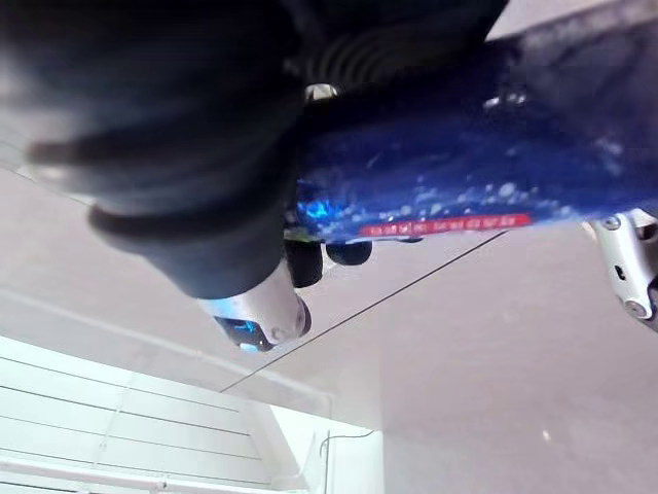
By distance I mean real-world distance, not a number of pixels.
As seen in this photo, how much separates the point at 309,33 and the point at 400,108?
0.085 ft

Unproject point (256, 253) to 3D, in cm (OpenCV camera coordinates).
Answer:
(-1.6, -0.1, 7.6)

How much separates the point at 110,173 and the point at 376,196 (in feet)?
0.228

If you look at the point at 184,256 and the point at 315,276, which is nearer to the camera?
the point at 184,256

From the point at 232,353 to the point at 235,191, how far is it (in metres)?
0.980

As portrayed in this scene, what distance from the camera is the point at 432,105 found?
0.234 feet

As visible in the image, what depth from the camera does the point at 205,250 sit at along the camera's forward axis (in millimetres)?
72

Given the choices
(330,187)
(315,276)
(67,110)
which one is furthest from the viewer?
(315,276)

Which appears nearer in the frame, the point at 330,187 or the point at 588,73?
the point at 588,73

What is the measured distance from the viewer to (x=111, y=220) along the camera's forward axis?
71 millimetres

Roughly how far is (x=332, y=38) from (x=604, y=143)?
6.9 cm

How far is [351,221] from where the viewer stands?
0.340ft

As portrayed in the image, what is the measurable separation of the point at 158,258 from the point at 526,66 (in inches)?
3.76

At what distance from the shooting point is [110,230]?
72 millimetres

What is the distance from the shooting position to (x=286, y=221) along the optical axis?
3.86 inches

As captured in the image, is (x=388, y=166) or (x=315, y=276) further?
(x=315, y=276)

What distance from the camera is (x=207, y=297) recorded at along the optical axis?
0.083m

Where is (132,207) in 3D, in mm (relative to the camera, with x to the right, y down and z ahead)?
(-42, -11, 69)

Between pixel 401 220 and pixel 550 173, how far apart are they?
41mm

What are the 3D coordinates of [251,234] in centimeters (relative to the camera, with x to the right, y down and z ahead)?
(-1.6, -0.5, 7.2)

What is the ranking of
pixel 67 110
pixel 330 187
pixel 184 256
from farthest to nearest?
pixel 330 187
pixel 184 256
pixel 67 110

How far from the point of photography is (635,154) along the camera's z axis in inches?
2.91

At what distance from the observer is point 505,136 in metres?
0.077
